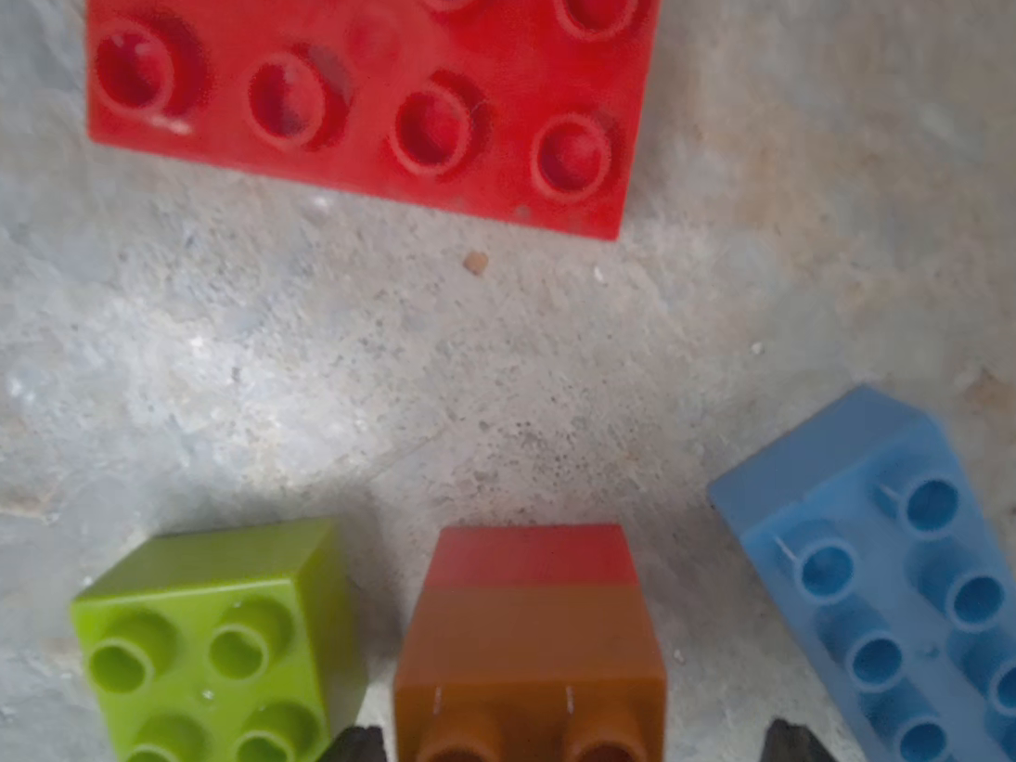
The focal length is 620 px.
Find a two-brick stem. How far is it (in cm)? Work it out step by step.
Pixel: (531, 675)
Endpoints: (395, 722), (665, 722)
Span in pixels = 665 − 395 = 270 px
Physical span ≈ 3.1 cm
Depth = focal length × physical span ÷ span in pixels = 620 × 3.1 ÷ 270 = 7.1 cm
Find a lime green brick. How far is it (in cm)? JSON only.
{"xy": [209, 653], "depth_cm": 8.8}
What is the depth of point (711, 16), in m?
0.09
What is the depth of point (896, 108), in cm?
9.6
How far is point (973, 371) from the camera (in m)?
0.11
